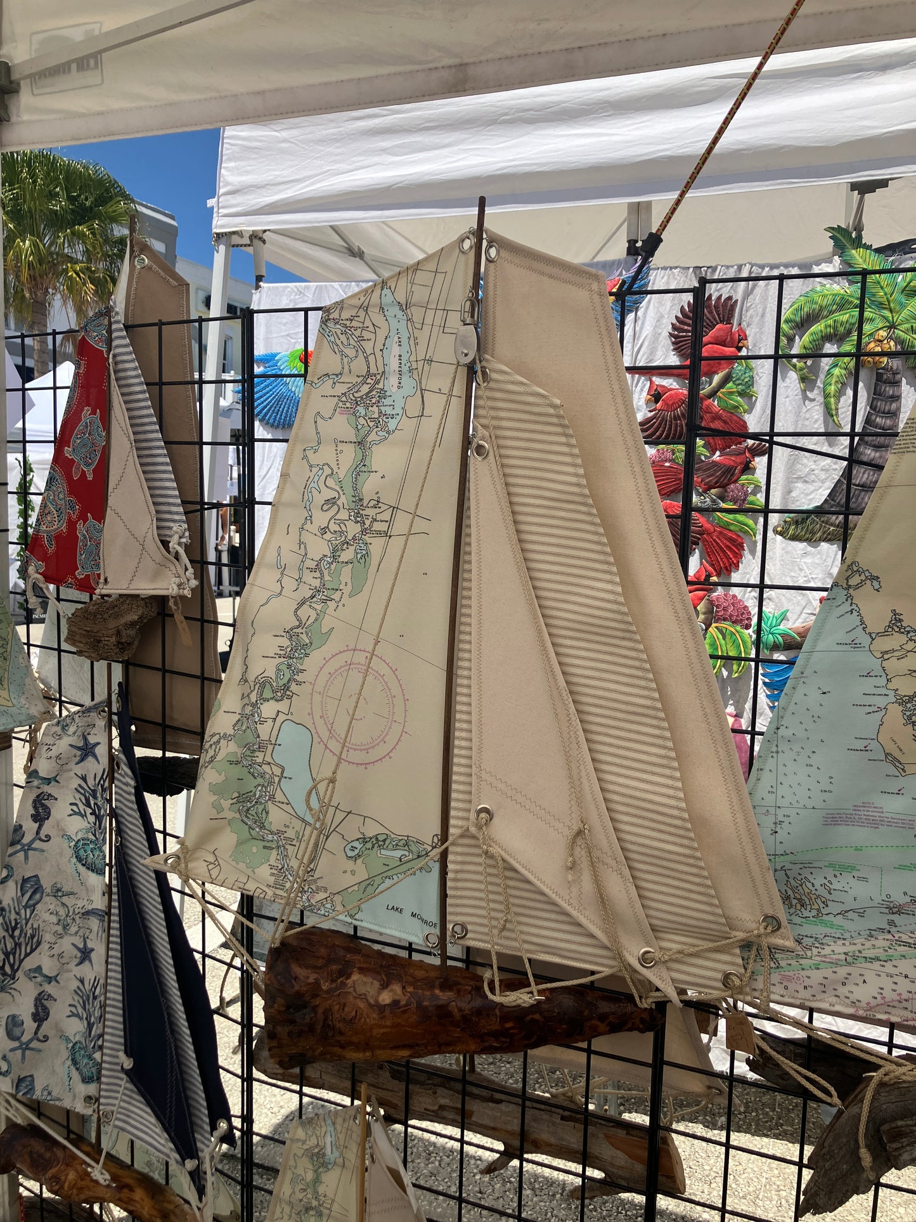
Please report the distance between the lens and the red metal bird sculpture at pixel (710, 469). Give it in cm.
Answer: Approximately 295.5 cm.
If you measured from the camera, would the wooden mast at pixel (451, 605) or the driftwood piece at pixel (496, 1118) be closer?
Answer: The nearer one is the wooden mast.
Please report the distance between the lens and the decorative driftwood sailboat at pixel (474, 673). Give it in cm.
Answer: Approximately 127.7 cm.
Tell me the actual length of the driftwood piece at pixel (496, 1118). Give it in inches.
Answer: Estimated 23.0 in.
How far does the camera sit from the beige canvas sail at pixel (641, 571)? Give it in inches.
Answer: It's roughly 48.3 in from the lens.
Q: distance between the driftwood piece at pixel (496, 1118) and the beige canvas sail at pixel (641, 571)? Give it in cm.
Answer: That's roughly 78.8 cm.
